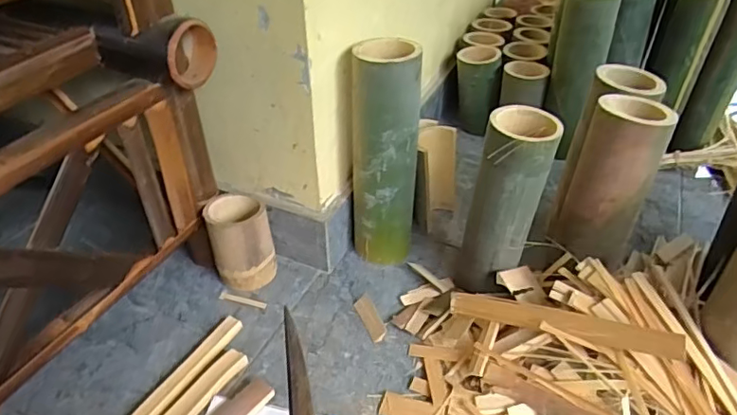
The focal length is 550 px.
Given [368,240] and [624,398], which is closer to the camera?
[624,398]

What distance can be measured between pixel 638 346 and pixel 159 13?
0.664 meters

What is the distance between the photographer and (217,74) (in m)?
0.738

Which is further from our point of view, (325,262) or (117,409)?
(325,262)

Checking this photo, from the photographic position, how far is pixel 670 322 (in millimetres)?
634

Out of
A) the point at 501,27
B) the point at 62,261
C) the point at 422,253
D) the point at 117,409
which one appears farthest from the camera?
the point at 501,27

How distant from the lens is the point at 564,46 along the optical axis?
0.989 m

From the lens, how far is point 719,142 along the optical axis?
3.524ft

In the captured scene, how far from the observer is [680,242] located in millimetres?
863

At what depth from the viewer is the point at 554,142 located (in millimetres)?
626

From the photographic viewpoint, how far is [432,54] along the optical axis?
1.121 metres

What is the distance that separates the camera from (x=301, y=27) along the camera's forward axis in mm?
635

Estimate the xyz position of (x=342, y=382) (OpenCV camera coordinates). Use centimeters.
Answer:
(-3.3, 21.9, 69.1)

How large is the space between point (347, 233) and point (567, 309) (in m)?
0.352

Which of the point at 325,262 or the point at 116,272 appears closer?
the point at 116,272

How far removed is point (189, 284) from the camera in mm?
830

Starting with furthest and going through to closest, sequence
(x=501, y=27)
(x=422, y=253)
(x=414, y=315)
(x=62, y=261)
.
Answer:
(x=501, y=27) → (x=422, y=253) → (x=414, y=315) → (x=62, y=261)

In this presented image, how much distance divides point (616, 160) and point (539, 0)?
0.876 m

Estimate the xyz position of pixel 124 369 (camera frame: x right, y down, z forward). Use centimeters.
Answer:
(-31.4, 20.9, 70.8)

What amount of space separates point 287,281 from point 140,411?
270 millimetres

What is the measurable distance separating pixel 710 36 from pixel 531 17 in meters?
0.456

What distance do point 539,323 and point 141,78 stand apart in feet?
1.869

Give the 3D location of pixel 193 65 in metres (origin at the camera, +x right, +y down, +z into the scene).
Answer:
(-0.218, -0.177, 0.688)
